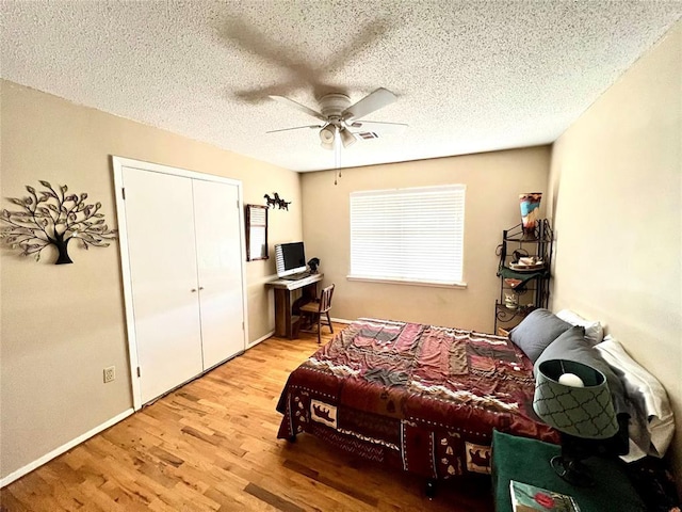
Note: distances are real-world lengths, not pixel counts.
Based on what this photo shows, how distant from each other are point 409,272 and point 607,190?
2.40m

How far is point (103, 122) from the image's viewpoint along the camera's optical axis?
2.10 m

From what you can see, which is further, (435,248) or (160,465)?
(435,248)

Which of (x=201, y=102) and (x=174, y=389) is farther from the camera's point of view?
(x=174, y=389)

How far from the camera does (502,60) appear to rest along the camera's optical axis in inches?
60.1

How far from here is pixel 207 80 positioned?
5.57 feet

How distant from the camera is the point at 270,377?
2.89 m

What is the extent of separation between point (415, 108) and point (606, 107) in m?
1.26

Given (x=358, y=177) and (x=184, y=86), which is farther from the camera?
(x=358, y=177)

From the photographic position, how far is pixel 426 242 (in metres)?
3.84

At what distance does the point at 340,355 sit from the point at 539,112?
8.30 ft

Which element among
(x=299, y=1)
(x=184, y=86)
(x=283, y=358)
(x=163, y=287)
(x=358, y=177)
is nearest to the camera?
(x=299, y=1)

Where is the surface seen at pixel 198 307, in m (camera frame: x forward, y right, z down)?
(2.90, -1.50, 0.55)

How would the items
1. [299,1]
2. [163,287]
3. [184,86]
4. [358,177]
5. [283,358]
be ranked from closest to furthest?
[299,1], [184,86], [163,287], [283,358], [358,177]

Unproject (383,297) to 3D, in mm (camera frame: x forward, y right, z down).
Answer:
(4156, 636, 620)

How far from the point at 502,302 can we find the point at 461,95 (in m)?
2.59

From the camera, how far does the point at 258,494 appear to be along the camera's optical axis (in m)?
1.59

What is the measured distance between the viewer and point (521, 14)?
120 centimetres

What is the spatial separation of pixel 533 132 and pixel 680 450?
2.59 meters

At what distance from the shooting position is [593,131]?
2.06m

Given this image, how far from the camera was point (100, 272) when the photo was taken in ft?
6.89

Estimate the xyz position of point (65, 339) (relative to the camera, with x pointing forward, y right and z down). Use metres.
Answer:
(1.92, -1.93, 0.58)

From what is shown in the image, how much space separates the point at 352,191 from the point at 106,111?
287cm
